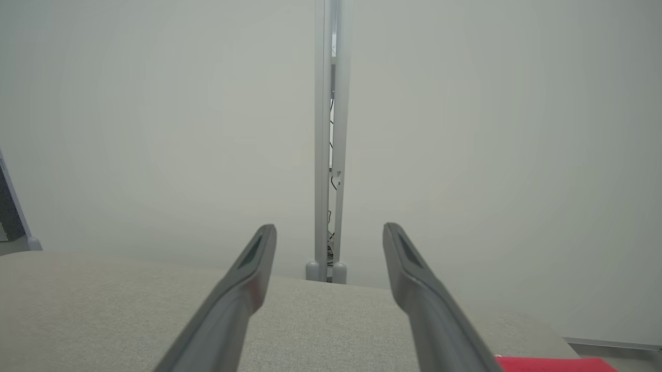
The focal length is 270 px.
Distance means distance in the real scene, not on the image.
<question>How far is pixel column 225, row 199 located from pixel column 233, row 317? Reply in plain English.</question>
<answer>The distance separating pixel column 225, row 199 and pixel column 233, row 317 is roughly 27.0 in.</answer>
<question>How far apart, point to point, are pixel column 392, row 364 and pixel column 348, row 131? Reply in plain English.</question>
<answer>The vector from pixel column 392, row 364 to pixel column 348, row 131 has a length of 18.9 in.</answer>
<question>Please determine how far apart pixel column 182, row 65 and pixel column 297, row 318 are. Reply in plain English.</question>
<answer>Straight-line distance, pixel column 182, row 65 to pixel column 297, row 318: 24.5 in.</answer>
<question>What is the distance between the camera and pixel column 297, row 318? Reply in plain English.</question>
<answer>The camera sees pixel column 297, row 318 at a depth of 13.6 in.</answer>
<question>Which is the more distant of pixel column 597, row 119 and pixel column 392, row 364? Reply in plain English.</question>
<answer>Seen from the camera, of pixel column 597, row 119 and pixel column 392, row 364 the further one is pixel column 597, row 119.</answer>
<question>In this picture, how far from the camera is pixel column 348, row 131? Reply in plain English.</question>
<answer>The range from the camera to pixel column 348, row 131 is 24.9 in.</answer>
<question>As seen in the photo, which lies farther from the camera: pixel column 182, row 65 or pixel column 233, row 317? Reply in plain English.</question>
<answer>Comparing pixel column 233, row 317 and pixel column 182, row 65, the more distant object is pixel column 182, row 65.</answer>
